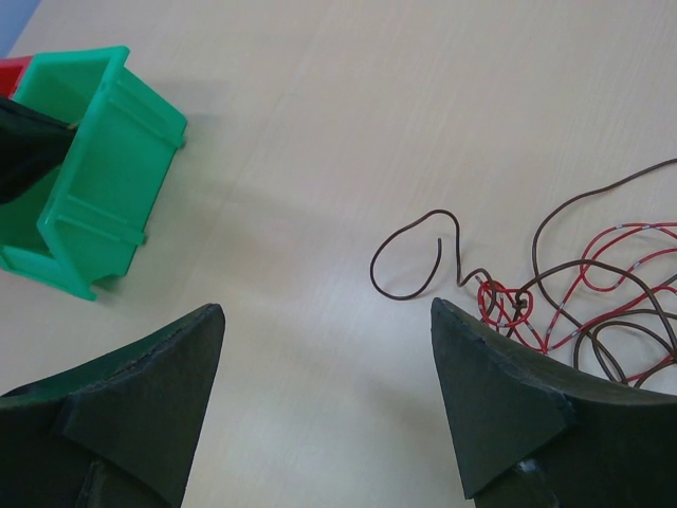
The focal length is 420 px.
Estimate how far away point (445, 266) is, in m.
0.232
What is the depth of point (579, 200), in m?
0.214
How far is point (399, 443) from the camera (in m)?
0.213
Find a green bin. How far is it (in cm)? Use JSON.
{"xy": [71, 233], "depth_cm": 27.5}
